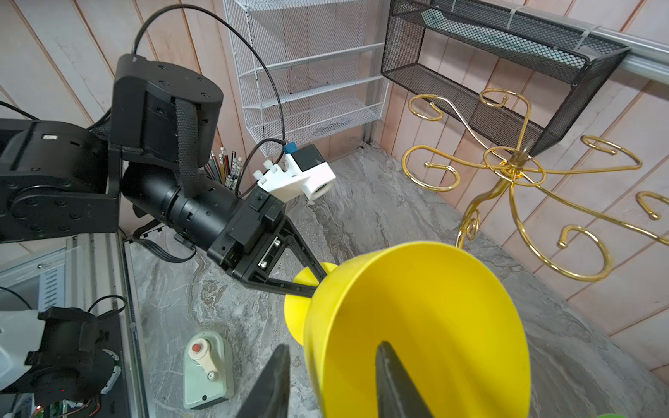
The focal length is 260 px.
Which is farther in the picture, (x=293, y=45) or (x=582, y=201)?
(x=293, y=45)

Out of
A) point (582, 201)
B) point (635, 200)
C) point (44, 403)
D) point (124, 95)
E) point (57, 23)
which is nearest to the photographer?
point (124, 95)

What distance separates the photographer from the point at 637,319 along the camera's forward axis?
0.457m

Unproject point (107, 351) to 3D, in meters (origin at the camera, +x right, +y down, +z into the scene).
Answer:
(-0.363, 0.212, 0.409)

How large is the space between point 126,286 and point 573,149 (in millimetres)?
853

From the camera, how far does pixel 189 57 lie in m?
0.488

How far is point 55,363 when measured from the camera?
0.296 m

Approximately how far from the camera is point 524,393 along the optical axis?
0.390ft

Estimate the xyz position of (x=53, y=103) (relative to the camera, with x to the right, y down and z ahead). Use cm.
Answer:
(-47.1, -16.5, 43.0)

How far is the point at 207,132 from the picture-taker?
0.210 meters

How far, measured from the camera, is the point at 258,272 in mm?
226

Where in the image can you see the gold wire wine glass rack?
(515, 170)

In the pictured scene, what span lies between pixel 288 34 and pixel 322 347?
23.63 inches

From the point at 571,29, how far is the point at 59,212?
1.999 feet

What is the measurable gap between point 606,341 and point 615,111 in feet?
1.230

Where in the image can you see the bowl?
(418,323)

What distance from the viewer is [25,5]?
1.172ft

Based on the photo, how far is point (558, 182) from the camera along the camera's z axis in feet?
1.600

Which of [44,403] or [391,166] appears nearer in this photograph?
[44,403]
